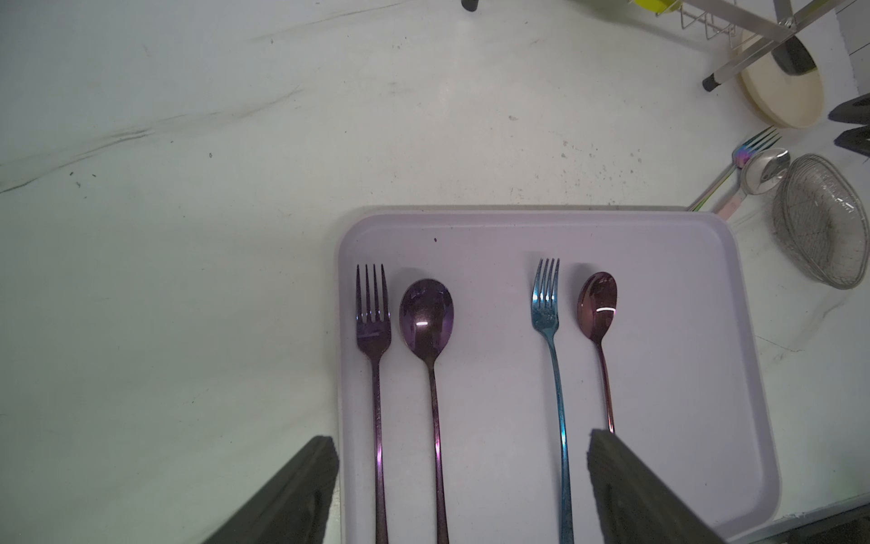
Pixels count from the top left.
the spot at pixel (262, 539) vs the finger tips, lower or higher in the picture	Lower.
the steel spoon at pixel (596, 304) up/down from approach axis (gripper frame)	50 millimeters down.
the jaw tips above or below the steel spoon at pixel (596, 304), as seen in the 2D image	Below.
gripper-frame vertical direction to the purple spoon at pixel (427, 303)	Down.
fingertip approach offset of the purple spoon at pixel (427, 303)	119 millimeters.
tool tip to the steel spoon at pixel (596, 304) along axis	152 millimeters.
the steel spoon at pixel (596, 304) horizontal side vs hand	Right.
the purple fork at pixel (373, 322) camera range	214 millimeters.
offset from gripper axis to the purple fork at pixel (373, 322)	47 millimeters to the left / 39 millimeters down.
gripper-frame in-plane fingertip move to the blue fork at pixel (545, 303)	87 millimeters to the right / 49 millimeters down.
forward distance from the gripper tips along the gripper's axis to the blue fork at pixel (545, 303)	153 millimeters.
